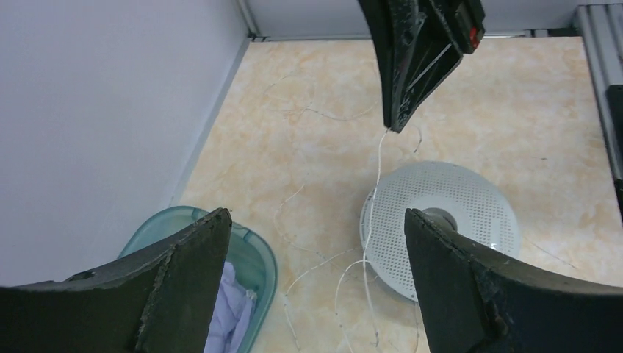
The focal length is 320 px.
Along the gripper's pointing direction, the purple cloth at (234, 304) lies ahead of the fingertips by 0.066 m.
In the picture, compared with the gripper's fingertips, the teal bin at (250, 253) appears lower.
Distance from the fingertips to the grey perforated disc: 0.338 m.
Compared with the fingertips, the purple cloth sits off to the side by 0.114 m left.
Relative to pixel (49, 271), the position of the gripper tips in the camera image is higher.
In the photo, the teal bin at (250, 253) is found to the left of the gripper.
